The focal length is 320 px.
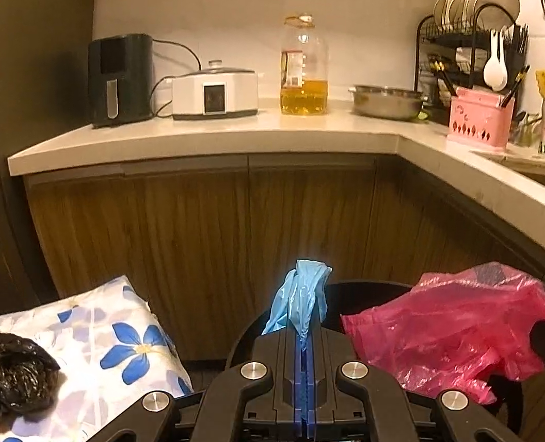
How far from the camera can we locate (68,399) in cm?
23.7

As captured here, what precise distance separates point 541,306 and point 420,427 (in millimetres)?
110

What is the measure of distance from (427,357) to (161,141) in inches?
25.31

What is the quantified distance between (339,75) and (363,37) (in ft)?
0.637

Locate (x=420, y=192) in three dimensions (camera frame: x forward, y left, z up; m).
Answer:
(0.631, -0.315, 0.062)

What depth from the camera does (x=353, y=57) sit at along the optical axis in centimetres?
111.8

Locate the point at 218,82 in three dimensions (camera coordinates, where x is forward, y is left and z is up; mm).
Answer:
(832, 158, 391)

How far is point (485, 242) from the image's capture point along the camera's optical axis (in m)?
0.418

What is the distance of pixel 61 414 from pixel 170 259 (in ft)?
1.867

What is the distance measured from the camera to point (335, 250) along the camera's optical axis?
808mm

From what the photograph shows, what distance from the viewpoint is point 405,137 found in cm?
63.2

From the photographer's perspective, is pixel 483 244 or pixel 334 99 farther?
pixel 334 99

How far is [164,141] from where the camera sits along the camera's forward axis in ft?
2.118

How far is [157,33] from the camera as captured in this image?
1.011 m

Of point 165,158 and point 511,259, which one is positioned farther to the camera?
point 165,158

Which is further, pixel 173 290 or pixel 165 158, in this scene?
pixel 173 290

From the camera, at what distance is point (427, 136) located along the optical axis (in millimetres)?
693

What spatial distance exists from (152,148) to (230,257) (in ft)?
1.066

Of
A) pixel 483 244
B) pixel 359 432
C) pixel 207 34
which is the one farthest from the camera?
pixel 207 34

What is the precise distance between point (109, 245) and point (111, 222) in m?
0.068

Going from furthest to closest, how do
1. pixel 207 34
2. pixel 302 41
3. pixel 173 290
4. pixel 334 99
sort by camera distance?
pixel 334 99 > pixel 207 34 > pixel 302 41 > pixel 173 290

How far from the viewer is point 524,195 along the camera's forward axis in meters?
0.301

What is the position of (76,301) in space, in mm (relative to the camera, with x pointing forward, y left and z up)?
(412, 305, -119)
